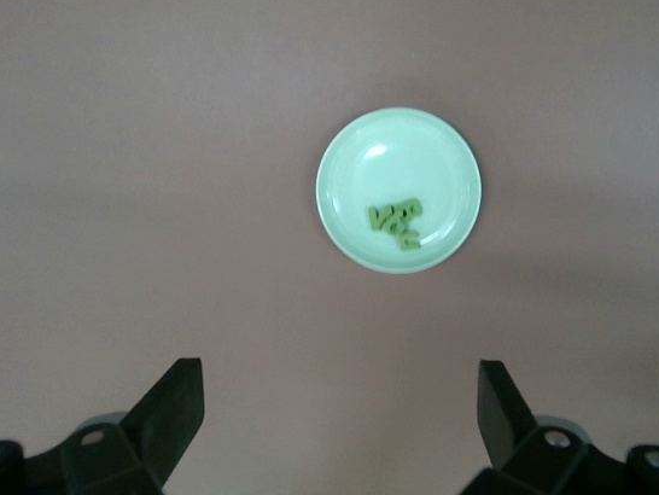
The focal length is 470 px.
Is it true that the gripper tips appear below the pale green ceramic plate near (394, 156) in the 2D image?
yes
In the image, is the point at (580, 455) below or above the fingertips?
below
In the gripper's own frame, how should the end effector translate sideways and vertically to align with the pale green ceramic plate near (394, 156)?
right by 4.0 cm and up by 9.2 cm
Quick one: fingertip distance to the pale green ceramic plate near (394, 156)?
43.9 cm
